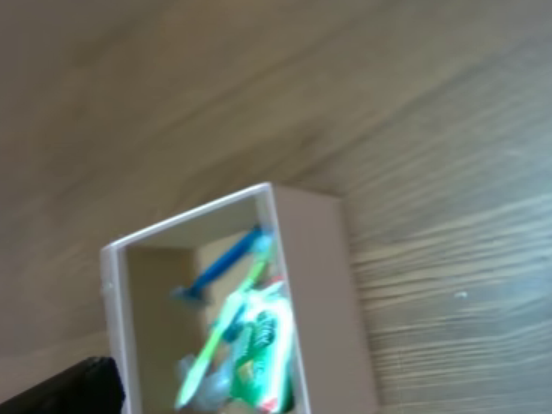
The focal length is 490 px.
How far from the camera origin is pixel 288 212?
1.214 ft

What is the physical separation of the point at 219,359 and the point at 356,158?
0.792 ft

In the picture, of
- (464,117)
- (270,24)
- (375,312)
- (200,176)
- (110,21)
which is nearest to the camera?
(464,117)

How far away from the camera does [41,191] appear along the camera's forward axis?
745 millimetres

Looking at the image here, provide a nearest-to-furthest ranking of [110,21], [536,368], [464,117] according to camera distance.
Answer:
1. [536,368]
2. [464,117]
3. [110,21]

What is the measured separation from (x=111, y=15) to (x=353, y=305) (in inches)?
19.69

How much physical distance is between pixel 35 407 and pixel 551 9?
1.322ft

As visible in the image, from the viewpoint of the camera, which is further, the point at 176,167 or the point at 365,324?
the point at 176,167

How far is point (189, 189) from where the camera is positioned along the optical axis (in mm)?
561

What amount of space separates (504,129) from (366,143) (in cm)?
12.0

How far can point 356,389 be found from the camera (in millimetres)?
374

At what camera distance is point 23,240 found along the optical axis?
2.496 feet

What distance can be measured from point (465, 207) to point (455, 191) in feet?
0.05

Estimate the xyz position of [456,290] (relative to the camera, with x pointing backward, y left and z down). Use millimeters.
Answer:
(-366, -142, 66)

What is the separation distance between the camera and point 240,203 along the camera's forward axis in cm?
40.1

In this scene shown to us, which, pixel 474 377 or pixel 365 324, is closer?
pixel 474 377

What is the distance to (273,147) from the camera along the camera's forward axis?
494 mm

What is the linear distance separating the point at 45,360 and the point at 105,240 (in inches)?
7.62

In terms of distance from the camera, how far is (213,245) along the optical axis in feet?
1.73

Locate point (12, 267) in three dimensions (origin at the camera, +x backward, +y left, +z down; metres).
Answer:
(-0.769, 0.380, 0.089)

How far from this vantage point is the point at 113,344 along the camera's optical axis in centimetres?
61.2

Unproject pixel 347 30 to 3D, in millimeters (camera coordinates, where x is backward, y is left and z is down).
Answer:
(-455, -68, -167)

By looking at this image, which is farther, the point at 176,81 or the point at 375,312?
the point at 176,81
